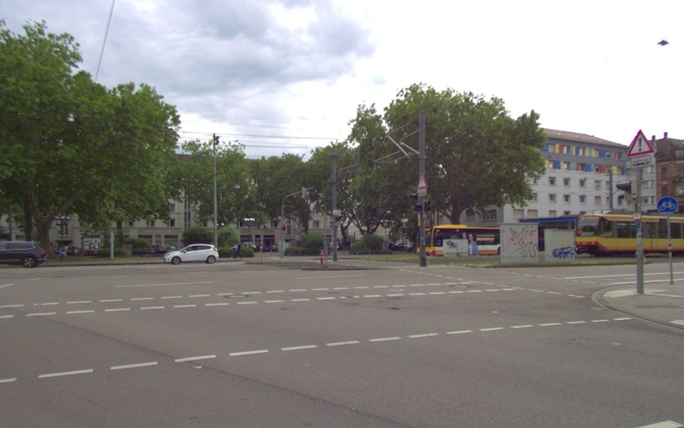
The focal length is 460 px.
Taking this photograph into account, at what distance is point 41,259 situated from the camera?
28.7m

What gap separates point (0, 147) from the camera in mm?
33821

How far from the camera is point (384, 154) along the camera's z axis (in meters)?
65.9

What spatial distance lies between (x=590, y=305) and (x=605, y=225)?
28752 millimetres

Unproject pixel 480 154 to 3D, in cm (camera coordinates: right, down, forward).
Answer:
(1732, -723, 5801)

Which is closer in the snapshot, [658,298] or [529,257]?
[658,298]

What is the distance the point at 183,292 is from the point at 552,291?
11.2 m

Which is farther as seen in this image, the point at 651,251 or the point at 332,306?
the point at 651,251

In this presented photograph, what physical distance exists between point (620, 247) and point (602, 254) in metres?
2.13

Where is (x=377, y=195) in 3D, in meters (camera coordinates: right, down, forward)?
(4.45, -2.25, 57.86)

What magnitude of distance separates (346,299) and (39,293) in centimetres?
932

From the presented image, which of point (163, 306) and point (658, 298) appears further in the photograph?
point (658, 298)

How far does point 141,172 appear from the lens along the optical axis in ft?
128

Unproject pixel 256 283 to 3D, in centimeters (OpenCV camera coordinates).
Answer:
(-305, 241, 1607)

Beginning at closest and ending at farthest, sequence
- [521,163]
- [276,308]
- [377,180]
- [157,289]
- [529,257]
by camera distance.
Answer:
1. [276,308]
2. [157,289]
3. [529,257]
4. [521,163]
5. [377,180]

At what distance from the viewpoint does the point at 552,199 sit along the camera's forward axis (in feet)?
264

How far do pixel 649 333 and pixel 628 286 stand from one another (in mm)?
9275

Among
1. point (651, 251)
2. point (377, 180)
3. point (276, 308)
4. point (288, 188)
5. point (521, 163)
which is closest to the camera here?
point (276, 308)

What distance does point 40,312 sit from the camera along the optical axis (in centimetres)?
962

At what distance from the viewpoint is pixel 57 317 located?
29.4 ft

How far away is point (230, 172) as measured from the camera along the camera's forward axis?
6925 centimetres

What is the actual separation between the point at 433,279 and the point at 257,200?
60498 millimetres

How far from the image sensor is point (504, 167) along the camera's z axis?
166 feet
